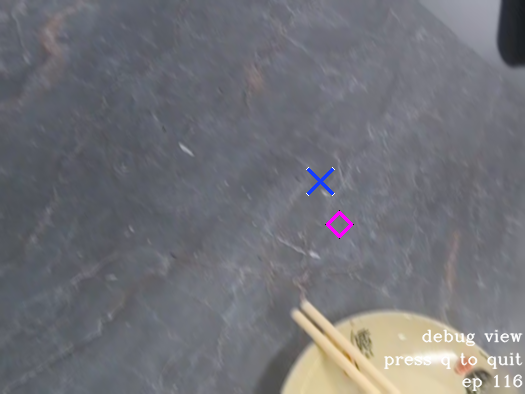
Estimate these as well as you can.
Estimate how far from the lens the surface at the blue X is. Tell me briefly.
About 13.5 inches.
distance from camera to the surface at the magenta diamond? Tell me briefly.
About 12.8 inches.
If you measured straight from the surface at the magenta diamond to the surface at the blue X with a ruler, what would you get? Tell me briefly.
Best guess: 1.2 inches.
